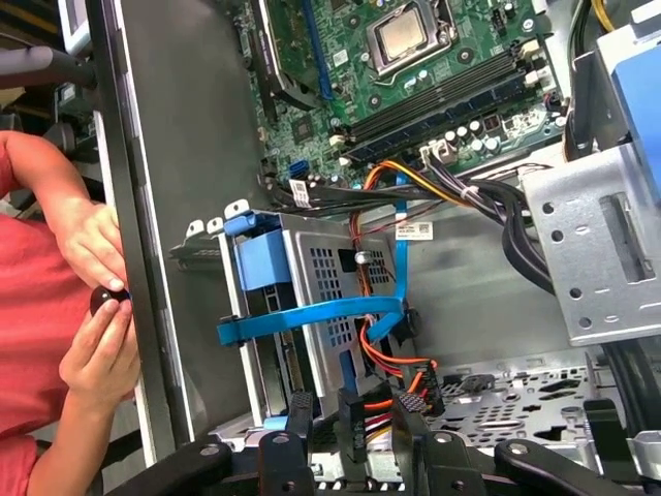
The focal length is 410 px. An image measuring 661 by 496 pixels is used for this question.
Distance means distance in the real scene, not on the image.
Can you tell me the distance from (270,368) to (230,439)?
1.87 inches

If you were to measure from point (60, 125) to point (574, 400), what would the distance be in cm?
89.1

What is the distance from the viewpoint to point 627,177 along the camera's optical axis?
0.429 feet

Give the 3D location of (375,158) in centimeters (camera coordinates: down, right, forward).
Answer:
(-7.6, 3.7, 32.8)

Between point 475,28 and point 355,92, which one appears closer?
point 475,28

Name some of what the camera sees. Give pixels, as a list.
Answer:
- disk (271, 341)

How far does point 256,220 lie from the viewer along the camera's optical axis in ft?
0.74

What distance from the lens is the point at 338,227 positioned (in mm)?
275

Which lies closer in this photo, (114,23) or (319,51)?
(114,23)

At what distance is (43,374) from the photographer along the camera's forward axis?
60.8 cm

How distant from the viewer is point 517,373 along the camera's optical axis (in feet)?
0.94

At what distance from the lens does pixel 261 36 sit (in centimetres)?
31.0

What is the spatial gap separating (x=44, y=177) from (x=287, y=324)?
61.7 centimetres

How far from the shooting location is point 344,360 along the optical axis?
0.778 ft

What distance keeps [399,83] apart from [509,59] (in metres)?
0.08

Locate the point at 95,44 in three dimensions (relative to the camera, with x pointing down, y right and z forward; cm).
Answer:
(-13.9, -15.5, 26.8)

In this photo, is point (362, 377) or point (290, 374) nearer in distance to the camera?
point (290, 374)

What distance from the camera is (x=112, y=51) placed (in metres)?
0.26
